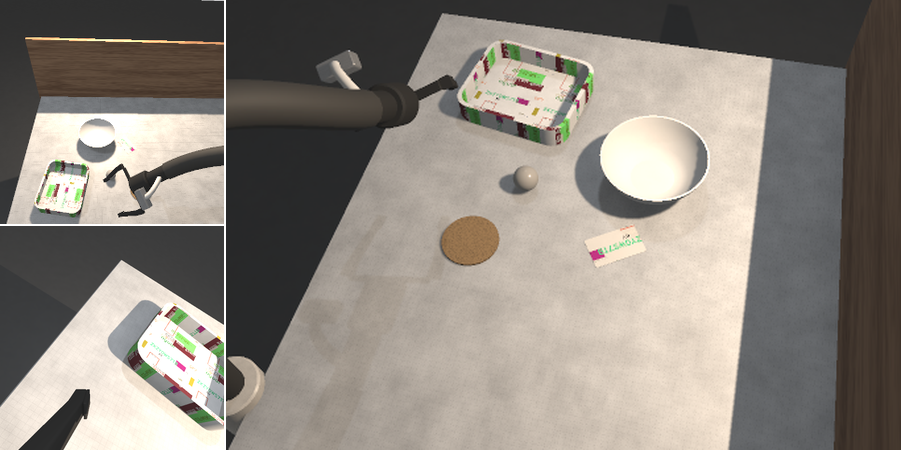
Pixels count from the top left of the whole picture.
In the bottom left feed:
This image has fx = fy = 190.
The distance from the camera to the point at (173, 262) minus the distance to the tray at (190, 367) comes out to six feet.
The point at (135, 437) and the point at (191, 259) differ in depth, and the closer of them is the point at (135, 437).
The camera's distance to the point at (125, 243) is greater than its distance to the point at (52, 232) by one foot.
The point at (15, 323) appears at a camera distance of four feet.
A straight line from the point at (173, 262) to the tray at (190, 367) would be seven feet long.
The point at (217, 276) sits eight feet from the camera.
